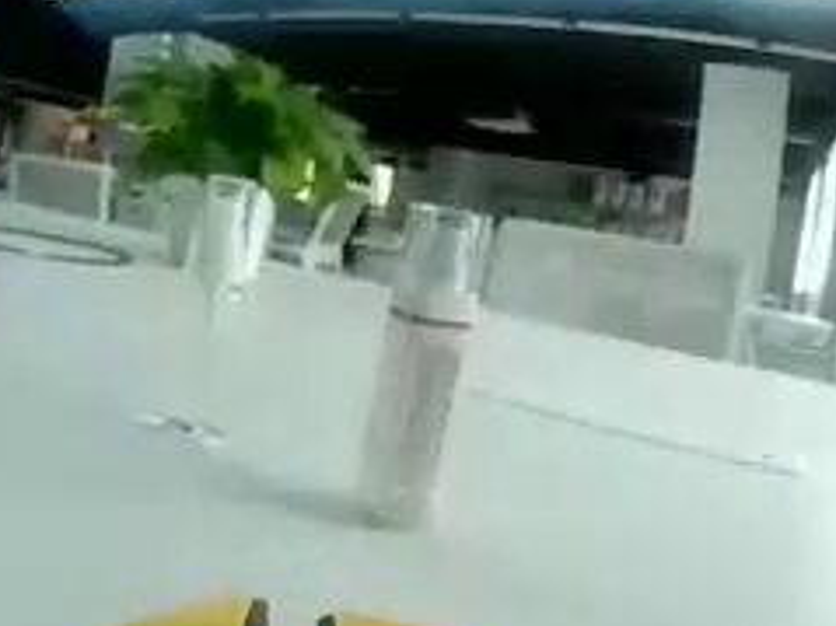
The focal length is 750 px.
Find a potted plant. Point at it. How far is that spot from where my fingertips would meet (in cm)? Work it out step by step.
Where the fingertips would meet: at (379, 559), depth ≈ 12.8 cm
Potted plant: at (236, 117), depth ≈ 96.3 cm
Forward = object depth - fingertip depth = 96.3 - 12.8 = 83.5 cm
Right of the fingertips ≈ -11.8 cm
Down from the fingertips ≈ -23.7 cm
Total distance = √(forward² + right² + down²) = √(83.5² + (-11.8)² + (-23.7)²) = 87.6 cm
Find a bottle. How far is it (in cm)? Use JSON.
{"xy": [438, 281], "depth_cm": 27.1}
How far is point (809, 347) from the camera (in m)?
2.438
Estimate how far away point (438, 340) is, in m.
0.269
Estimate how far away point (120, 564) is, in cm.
21.0
